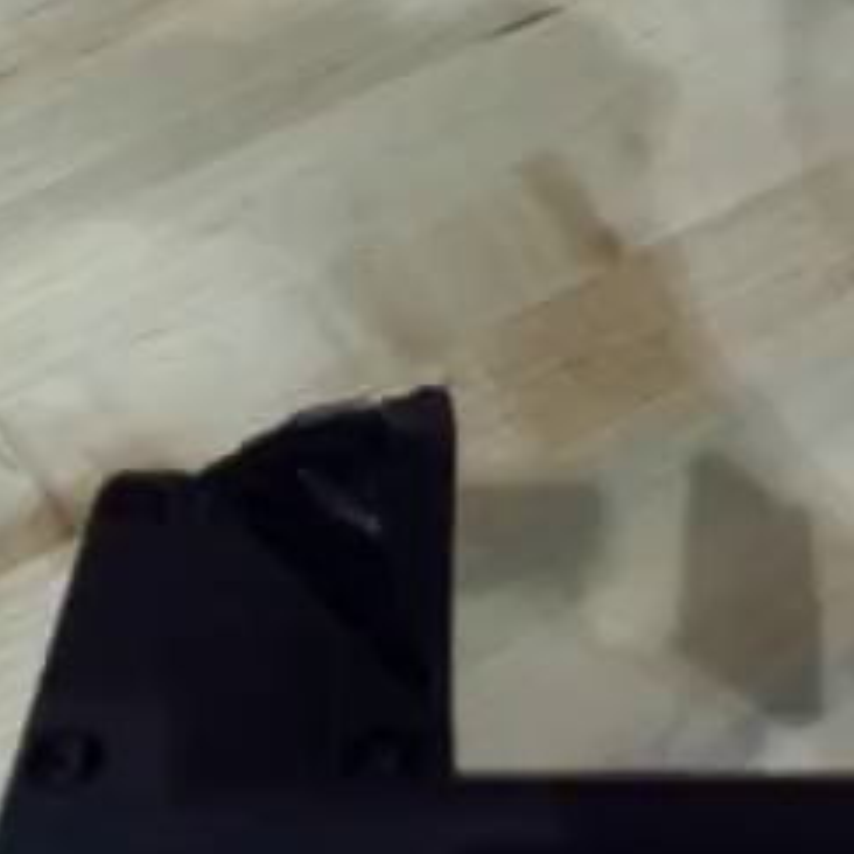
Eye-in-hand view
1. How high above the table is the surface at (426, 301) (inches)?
0
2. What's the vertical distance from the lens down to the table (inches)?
16
